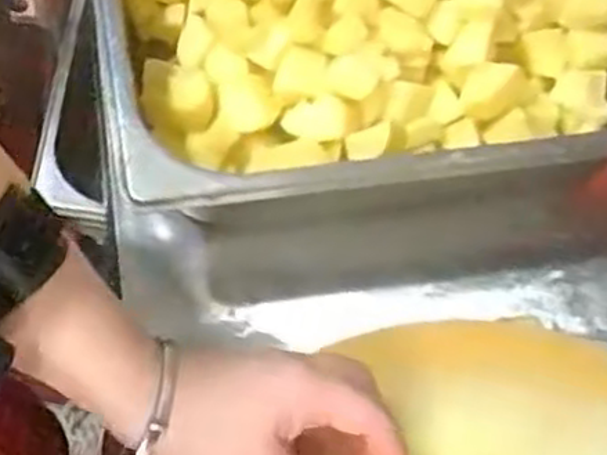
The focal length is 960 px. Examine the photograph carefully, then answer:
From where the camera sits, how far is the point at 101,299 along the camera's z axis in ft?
1.22

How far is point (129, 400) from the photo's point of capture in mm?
374

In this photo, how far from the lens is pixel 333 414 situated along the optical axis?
0.41 m

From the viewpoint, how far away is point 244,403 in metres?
0.39

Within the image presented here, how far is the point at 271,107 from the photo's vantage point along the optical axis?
20.96 inches

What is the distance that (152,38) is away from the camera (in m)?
0.56

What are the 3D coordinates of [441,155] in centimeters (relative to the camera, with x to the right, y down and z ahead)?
(6.2, -3.5, 46.8)

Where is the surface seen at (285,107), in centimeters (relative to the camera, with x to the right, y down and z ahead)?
(-1.1, -6.7, 53.4)

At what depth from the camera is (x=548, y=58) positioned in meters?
0.56

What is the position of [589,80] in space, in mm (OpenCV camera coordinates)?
(155, -83, 566)

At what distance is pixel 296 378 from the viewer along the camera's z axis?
1.306ft

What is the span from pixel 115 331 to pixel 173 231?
169mm

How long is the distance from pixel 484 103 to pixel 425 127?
3.4cm

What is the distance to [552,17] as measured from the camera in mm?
570
